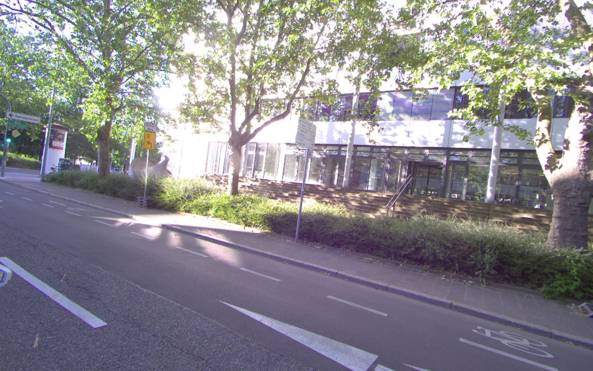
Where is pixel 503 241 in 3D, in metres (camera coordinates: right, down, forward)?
(4.56, 1.01, 6.74)

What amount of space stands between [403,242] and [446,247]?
1003 millimetres

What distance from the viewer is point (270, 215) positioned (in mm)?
10224

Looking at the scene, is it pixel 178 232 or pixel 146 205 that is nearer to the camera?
pixel 178 232

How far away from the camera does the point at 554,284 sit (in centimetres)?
621

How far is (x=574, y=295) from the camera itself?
6084 millimetres

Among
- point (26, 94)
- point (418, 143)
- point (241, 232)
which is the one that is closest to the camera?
point (241, 232)

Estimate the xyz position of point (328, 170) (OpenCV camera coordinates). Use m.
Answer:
(3.31, -2.40, 32.85)

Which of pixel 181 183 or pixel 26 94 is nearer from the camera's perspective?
pixel 181 183

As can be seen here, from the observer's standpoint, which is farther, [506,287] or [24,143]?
[24,143]

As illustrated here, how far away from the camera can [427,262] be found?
25.3 ft

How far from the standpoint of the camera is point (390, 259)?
8057mm

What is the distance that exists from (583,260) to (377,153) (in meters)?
16.7

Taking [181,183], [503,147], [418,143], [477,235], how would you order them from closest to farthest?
[477,235] < [181,183] < [503,147] < [418,143]

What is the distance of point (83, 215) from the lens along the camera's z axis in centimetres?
986

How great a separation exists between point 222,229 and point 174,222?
1689mm

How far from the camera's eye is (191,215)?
11986 millimetres

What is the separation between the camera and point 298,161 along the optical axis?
82.4ft

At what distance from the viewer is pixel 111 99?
14.9 m

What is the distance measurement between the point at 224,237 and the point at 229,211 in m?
2.14

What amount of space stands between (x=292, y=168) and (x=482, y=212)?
15.9m

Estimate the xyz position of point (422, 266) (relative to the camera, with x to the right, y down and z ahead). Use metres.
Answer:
(3.11, 1.75, 7.62)

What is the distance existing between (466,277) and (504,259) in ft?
2.82
